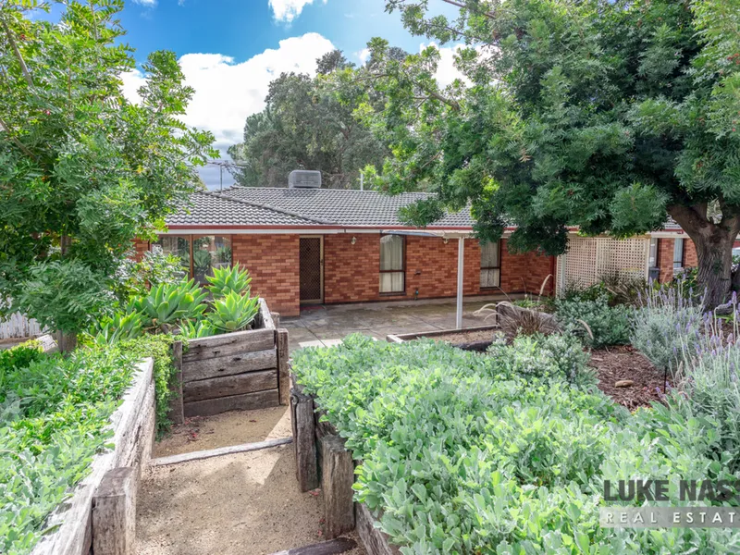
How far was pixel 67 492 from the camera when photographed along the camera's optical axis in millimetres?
2029

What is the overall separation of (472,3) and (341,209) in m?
7.54

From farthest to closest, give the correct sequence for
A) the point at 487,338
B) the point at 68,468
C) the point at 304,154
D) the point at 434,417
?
the point at 304,154, the point at 487,338, the point at 434,417, the point at 68,468

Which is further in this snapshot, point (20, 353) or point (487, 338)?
point (487, 338)

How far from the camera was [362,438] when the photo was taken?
2.63 meters

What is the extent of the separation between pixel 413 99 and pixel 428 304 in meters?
7.75

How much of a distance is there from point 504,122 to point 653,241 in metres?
12.5

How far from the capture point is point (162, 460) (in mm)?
4188

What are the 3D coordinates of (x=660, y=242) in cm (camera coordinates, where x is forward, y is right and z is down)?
(1521, 987, -118)

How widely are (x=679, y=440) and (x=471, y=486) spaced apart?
3.88 feet

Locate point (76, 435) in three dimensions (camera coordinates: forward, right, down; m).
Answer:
(2.43, -1.59, 0.86)

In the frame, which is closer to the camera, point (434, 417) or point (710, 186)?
point (434, 417)

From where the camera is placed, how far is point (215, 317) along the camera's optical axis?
235 inches

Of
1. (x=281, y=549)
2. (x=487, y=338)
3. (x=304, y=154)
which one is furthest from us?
(x=304, y=154)

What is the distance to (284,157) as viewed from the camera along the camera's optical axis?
3041 cm

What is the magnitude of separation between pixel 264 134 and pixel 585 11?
2628 cm

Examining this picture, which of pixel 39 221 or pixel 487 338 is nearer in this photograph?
pixel 39 221

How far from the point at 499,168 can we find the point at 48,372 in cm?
549

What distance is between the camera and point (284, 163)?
3034 cm

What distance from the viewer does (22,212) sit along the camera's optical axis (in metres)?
3.37

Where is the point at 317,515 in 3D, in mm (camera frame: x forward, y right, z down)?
(3506, -409, 1863)

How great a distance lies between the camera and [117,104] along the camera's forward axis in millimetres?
3920

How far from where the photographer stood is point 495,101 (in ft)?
18.0
